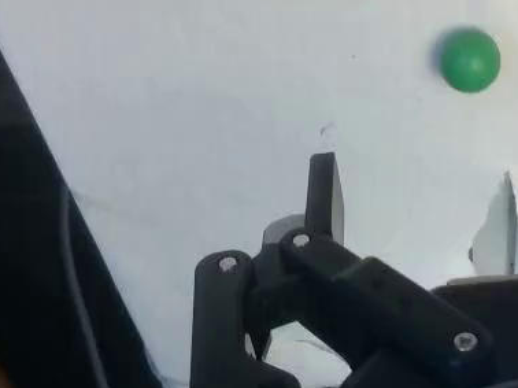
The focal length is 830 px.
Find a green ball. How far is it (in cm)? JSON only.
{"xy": [470, 54], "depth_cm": 56.9}
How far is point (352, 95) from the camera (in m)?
0.641
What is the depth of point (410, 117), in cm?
65.6
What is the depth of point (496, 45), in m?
0.579
